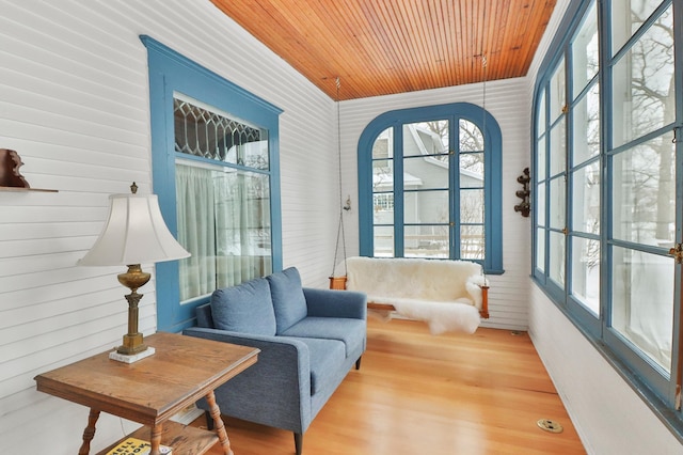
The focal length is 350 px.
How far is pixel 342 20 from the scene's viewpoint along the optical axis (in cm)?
290

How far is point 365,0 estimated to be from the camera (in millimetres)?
2631

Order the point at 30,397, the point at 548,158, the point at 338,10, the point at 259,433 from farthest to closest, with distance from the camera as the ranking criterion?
the point at 548,158 > the point at 338,10 > the point at 259,433 > the point at 30,397

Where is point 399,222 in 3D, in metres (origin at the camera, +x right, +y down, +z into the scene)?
(0.77, -0.06, 4.70)

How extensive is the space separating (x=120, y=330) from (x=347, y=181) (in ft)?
11.5

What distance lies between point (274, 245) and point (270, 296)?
0.68 meters

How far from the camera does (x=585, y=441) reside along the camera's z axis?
6.85ft

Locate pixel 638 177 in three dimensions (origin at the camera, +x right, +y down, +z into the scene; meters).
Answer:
(1.32, -0.22, 1.58)

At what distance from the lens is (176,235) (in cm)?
232

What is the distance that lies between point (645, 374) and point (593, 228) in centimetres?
95

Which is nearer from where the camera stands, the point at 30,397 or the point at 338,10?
the point at 30,397

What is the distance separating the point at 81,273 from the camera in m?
1.79

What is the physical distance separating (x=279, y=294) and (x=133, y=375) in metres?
1.47

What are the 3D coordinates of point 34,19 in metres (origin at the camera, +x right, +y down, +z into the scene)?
(-1.37, -0.93, 1.59)

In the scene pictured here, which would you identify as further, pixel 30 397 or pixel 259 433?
pixel 259 433

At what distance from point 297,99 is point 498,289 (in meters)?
3.24

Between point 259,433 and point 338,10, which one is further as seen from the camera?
point 338,10

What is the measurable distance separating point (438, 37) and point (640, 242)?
2.49m

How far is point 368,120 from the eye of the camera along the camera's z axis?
4832 mm

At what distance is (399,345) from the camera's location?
3.78m

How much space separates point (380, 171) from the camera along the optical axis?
483 centimetres

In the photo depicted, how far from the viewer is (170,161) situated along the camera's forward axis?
2266mm

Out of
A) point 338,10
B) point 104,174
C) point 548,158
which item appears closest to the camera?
point 104,174
